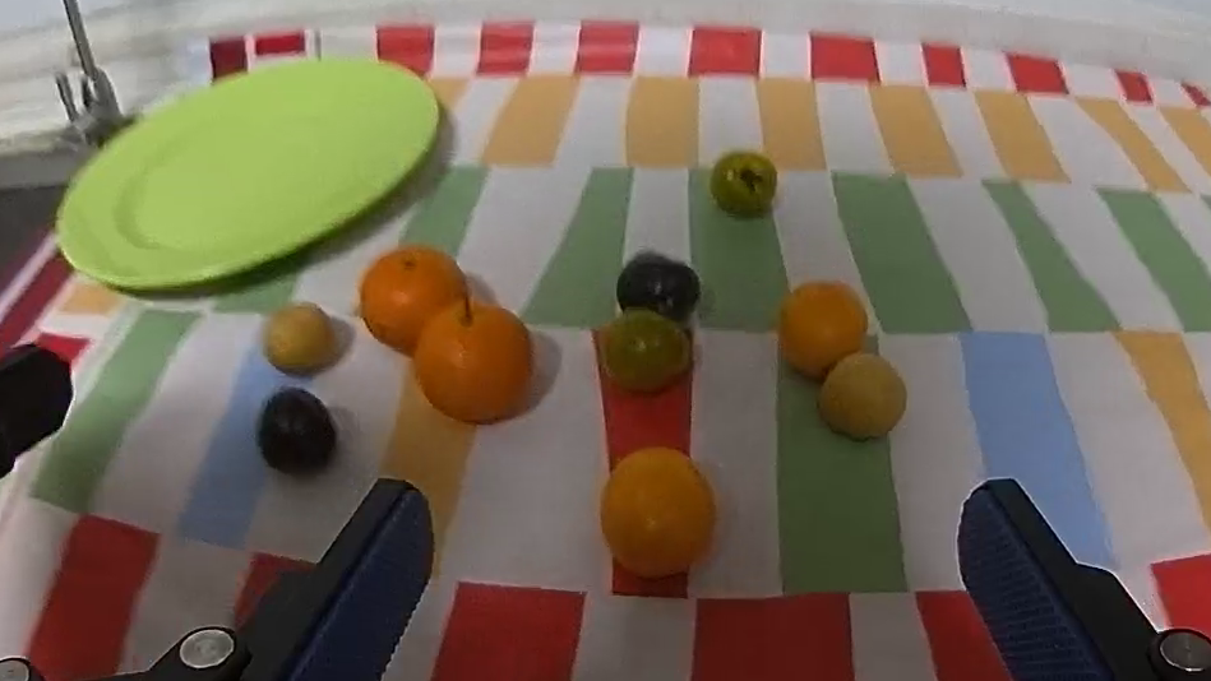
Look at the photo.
If the curved faucet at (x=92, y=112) gets picked up only if it is not closer to the camera than the yellow fruit at (x=864, y=401), does the curved faucet get picked up?

Yes

To focus on the curved faucet instead of the yellow fruit at (x=864, y=401), should a photographer set the lens nearer or farther?

Farther

Shove the curved faucet toward the yellow fruit at (x=864, y=401): does it go right or left in this picture?

Right

Which side edge, left or right, would the curved faucet leave the frame through if it took the longest horizontal path out?

Right

